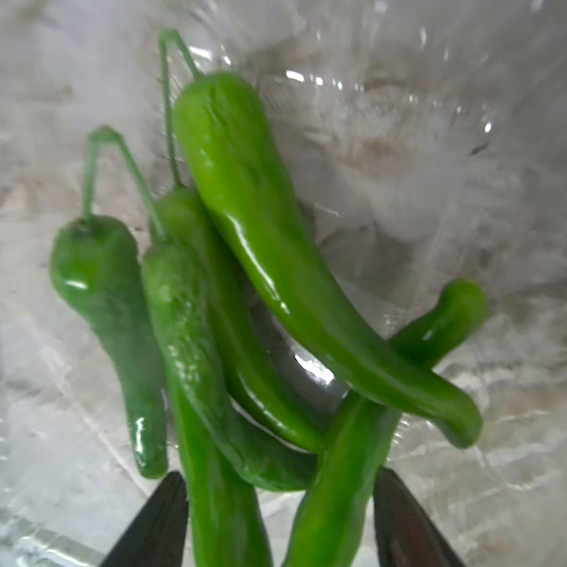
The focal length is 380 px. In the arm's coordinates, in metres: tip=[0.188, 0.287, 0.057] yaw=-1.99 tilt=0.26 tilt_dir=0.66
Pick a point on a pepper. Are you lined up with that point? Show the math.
Pepper: at (328, 525)
Going straight down, the gripper lands at: (290, 464)
Offset right in the image ≈ 0.012 m
Offset up in the image ≈ -0.008 m
Image right, in the arm's axes = (cos(yaw), sin(yaw)) = (cos(-1.99), sin(-1.99)) = (-0.407, -0.913)
Image up, in the arm's axes = (-sin(yaw), cos(yaw)) = (0.913, -0.407)
Move = offset right × image right + offset up × image up = 0.012 × (-0.407, -0.913) + (-0.008) × (0.913, -0.407) = (-0.012, -0.008) m
Goal = tip + move = (0.188, 0.287) + (-0.012, -0.008) = (0.176, 0.279) m
Length of the move = √((-0.012)² + (-0.008)²) = 0.014 m
Lined up (within 0.02 m)? 0.014 < 0.02, so yes
